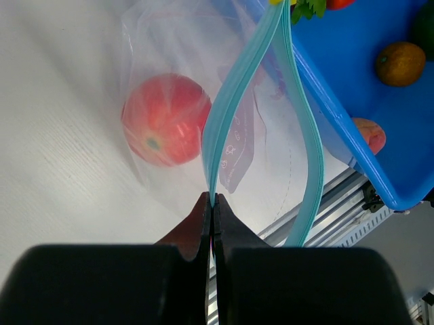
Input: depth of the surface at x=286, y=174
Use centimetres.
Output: 39.8
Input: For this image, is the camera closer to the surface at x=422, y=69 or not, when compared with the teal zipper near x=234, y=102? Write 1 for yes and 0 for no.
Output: 0
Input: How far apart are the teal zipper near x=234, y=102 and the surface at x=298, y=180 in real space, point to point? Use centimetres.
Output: 31.7
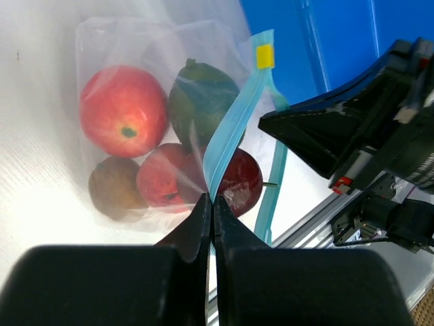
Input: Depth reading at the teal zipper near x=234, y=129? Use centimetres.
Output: 14.3
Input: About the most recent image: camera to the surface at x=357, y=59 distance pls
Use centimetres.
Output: 44.7
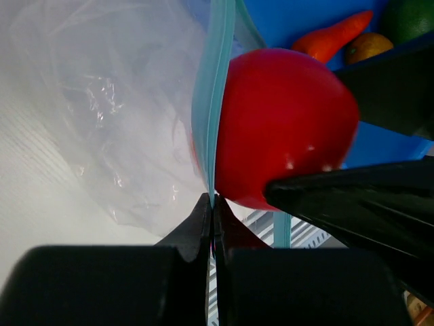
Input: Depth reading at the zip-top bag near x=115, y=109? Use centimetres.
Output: 27.2
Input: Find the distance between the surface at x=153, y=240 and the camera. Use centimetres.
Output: 34.8
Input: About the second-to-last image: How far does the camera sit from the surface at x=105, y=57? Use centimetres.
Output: 27.6
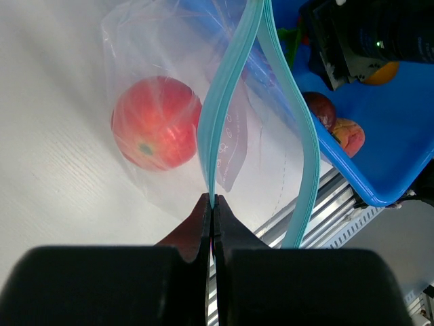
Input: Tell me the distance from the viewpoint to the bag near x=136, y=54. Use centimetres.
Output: 28.1
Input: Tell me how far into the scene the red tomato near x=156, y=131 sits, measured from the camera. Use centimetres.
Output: 22.9
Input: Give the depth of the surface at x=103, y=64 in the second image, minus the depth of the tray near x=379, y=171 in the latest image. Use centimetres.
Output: -7.9
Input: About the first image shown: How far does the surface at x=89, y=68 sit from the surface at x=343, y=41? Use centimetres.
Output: 31.9
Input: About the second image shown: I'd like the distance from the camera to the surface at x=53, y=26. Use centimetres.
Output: 25.0
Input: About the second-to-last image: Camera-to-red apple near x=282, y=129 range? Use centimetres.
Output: 11.0
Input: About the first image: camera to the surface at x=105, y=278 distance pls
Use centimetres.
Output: 3.2
